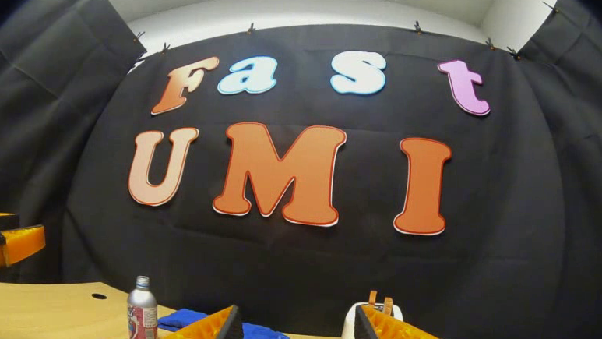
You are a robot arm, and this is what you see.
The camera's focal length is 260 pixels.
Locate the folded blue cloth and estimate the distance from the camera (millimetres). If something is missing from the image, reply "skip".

(256, 337), 504mm

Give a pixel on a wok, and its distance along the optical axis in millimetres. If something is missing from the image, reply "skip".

skip

